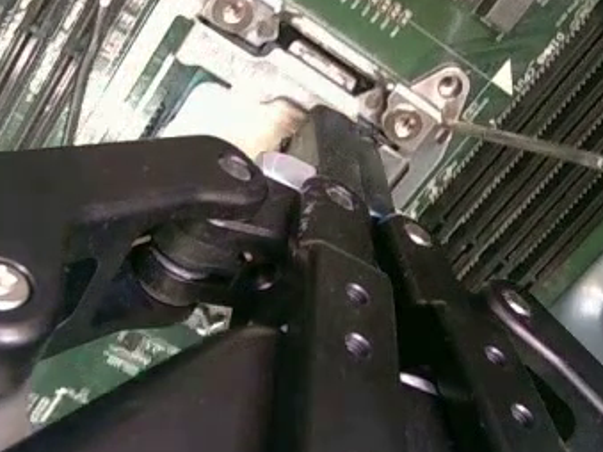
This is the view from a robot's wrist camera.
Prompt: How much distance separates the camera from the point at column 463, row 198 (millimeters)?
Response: It's about 178 mm away.

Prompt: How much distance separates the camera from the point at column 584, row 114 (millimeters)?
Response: It's about 169 mm away.

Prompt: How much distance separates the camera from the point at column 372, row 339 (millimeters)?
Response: It's about 87 mm away.

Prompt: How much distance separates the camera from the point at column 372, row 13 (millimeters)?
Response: It's about 158 mm away.

